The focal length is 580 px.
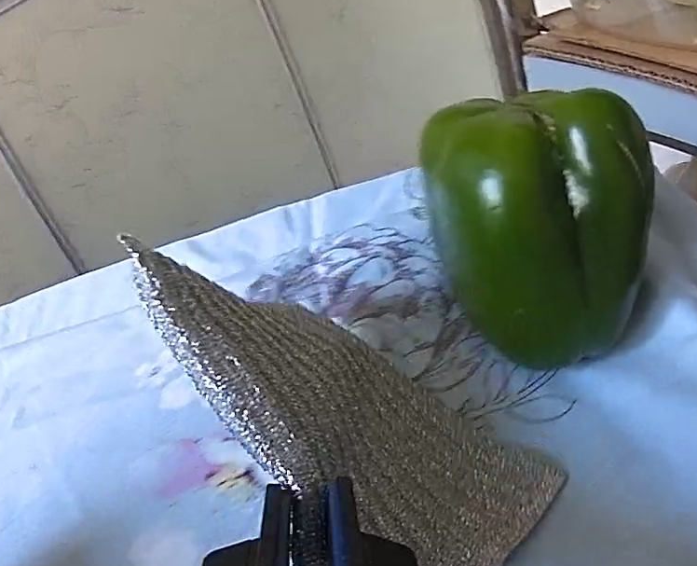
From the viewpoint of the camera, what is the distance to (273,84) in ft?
2.581

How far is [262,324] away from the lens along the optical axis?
0.146 metres

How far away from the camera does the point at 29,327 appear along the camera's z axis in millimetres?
311

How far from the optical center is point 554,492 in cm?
14.9

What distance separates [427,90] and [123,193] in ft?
1.676

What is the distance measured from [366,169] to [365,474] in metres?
0.820

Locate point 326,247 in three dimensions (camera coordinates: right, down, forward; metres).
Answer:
(-0.010, -0.017, 0.271)

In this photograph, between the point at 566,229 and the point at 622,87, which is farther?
the point at 622,87

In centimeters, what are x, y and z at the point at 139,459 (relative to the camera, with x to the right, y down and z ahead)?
(-8.4, 7.0, 21.2)

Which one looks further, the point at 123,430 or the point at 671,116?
the point at 671,116

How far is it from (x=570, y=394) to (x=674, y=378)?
0.036 metres

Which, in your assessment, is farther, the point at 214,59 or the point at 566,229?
the point at 214,59

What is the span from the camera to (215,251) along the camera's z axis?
29.9 cm

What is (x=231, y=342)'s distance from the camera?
138mm

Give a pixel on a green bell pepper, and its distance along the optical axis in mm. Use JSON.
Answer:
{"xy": [537, 222], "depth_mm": 152}

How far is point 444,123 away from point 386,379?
0.082 m

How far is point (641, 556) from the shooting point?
0.412 feet

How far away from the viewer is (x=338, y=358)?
0.151 meters

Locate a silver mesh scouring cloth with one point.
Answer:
(332,408)
